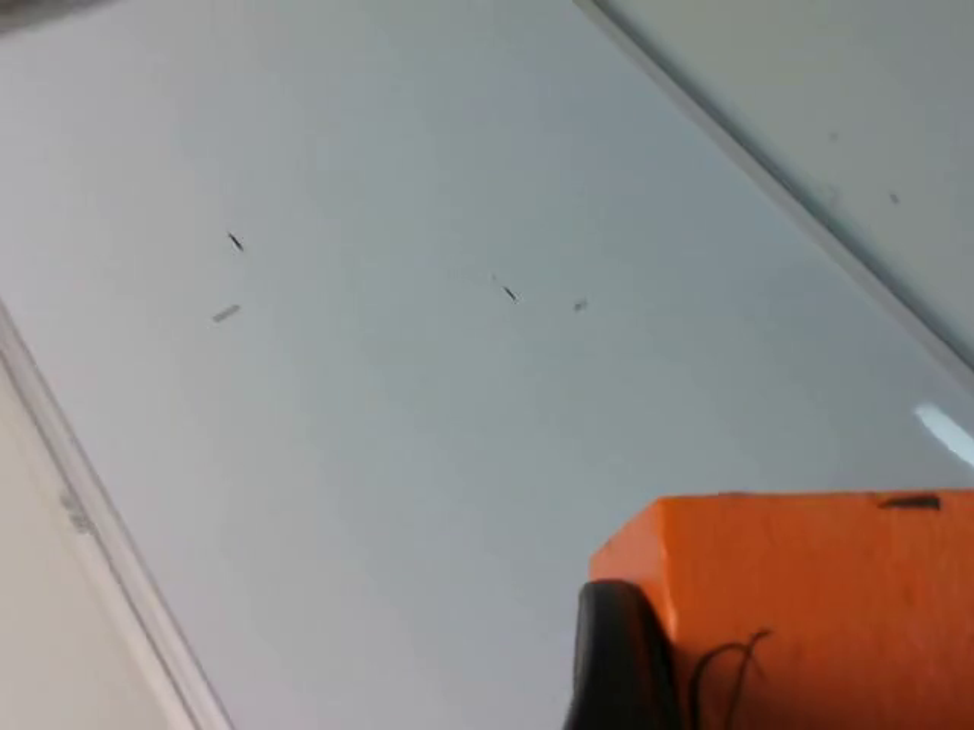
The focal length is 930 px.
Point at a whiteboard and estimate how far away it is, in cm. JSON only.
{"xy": [370, 472], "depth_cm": 41.8}
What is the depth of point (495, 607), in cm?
39.3
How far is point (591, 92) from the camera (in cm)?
55.2
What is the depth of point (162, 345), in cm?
44.2
